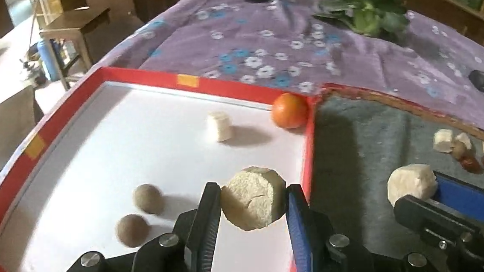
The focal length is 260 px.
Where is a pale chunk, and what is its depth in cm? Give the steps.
Position in the image: (252, 204)
Opposite edges: (253, 166), (253, 230)
Apparent size = 230 - 166 = 64 px
Actual size ≈ 2.8 cm
Depth = focal length * actual size / apparent size = 260 * 2.8 / 64 = 11.4 cm
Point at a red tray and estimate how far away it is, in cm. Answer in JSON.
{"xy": [269, 249], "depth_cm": 17.7}
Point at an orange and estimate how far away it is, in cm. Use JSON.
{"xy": [290, 110], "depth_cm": 24.3}
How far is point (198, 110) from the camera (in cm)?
27.2
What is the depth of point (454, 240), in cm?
8.9
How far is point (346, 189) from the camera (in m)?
0.221
